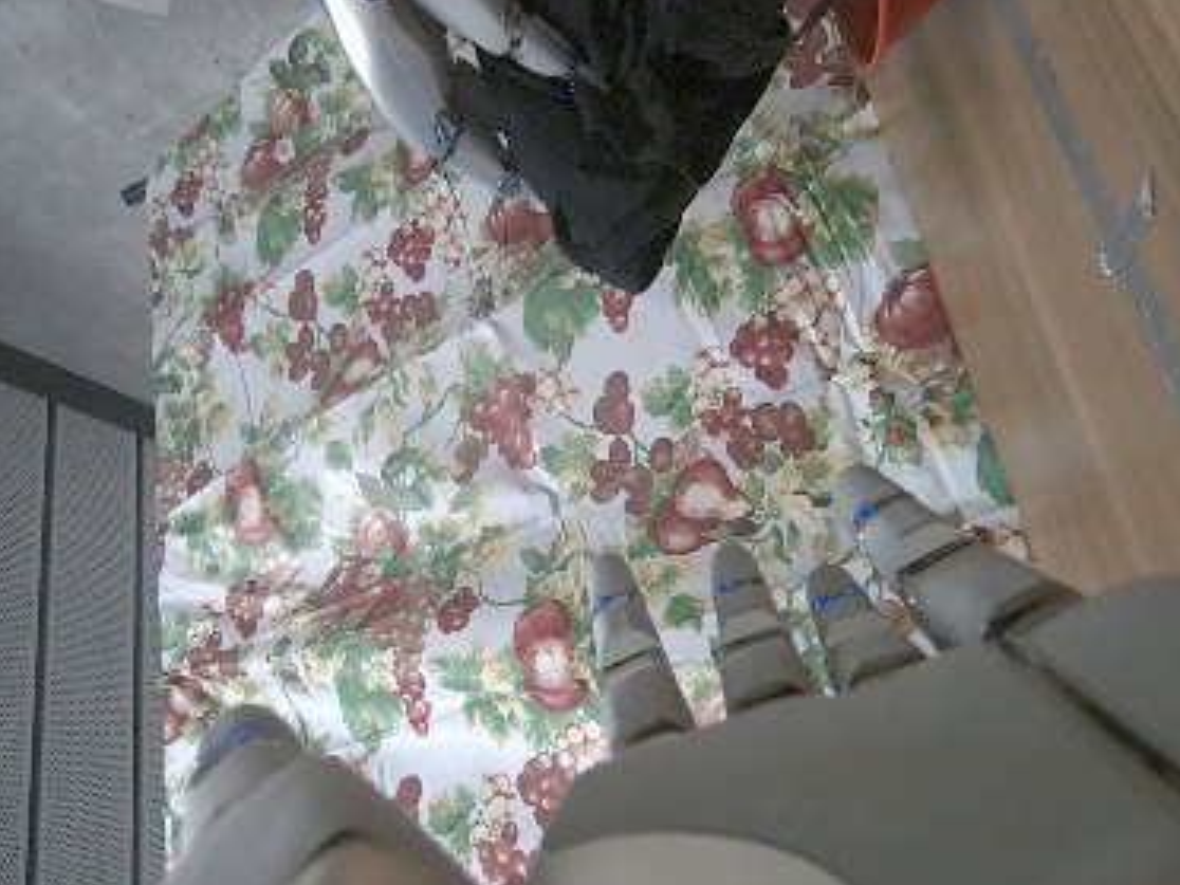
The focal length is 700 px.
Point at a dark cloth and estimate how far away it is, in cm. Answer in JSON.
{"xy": [661, 1], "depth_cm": 34.3}
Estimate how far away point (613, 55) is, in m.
0.36
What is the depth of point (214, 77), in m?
1.00
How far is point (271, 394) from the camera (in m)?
0.84
